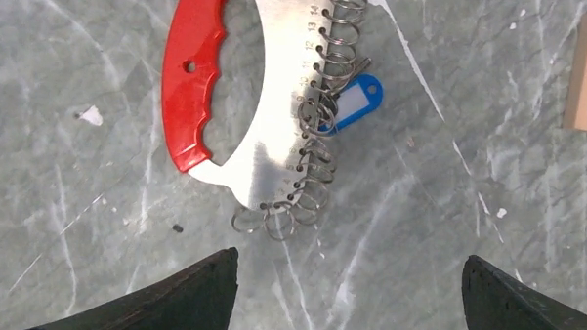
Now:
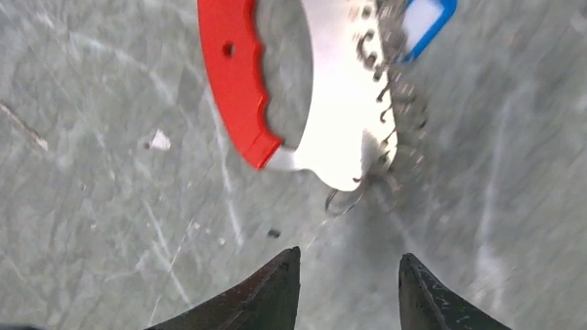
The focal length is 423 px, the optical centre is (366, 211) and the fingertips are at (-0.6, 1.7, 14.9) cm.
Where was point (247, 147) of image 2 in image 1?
[178, 152]
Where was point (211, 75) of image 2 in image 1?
[164, 81]
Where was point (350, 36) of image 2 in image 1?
[295, 96]
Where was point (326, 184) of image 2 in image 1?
[239, 202]
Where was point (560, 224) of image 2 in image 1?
[403, 280]
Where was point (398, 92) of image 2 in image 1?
[319, 152]
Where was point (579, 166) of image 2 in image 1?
[427, 244]
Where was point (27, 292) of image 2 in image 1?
out of view
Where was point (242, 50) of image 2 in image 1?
[200, 72]
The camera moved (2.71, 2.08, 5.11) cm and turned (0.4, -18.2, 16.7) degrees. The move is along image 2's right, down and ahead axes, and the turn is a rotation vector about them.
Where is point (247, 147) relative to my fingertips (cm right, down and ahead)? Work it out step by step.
Match in image 1: (178, 152)
Lens distortion: small
With the camera's turn undone = (178, 152) rotated by (-0.4, 18.2, -16.7) degrees = (314, 193)
Shift in x = 314 - 247 = 67 px
Pixels from centre = 314 - 366 = -52 px
Depth = (focal length * move right - pixels from centre * move ahead) / shift = (423 * 2.71 - (-52) * 5.11) / 67 = (1146.33 - (-265.72)) / 67 = 1412.05 / 67 = 21.1 cm
Right of the camera = (x - centre x) * depth / focal length = (247 - 366) * 21.1 / 423 = -5.9 cm
Down from the camera = (y - centre y) * depth / focal length = (147 - 211) * 21.1 / 423 = -3.2 cm
From the fingertips = (right, down, depth) - fingertips = (-5.9, -3.2, 21.1) - (-0.6, 1.7, 14.9) = (-5.3, -4.9, 6.2) cm
Between the fingers? no
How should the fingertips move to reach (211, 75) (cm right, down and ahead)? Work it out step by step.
Match in image 1: (164, 81)
Lens distortion: small
With the camera's turn undone = (164, 81) rotated by (-0.4, 18.2, -16.7) degrees = (286, 136)
Shift in x = 286 - 211 = 75 px
Pixels from centre = 286 - 366 = -80 px
Depth = (focal length * move right - pixels from centre * move ahead) / shift = (423 * 2.71 - (-80) * 5.11) / 75 = (1146.33 - (-408.8)) / 75 = 1555.13 / 75 = 20.7 cm
Right of the camera = (x - centre x) * depth / focal length = (211 - 366) * 20.7 / 423 = -7.6 cm
Down from the camera = (y - centre y) * depth / focal length = (75 - 211) * 20.7 / 423 = -6.7 cm
From the fingertips = (right, down, depth) - fingertips = (-7.6, -6.7, 20.7) - (-0.6, 1.7, 14.9) = (-7.0, -8.4, 5.8) cm
Between the fingers? no
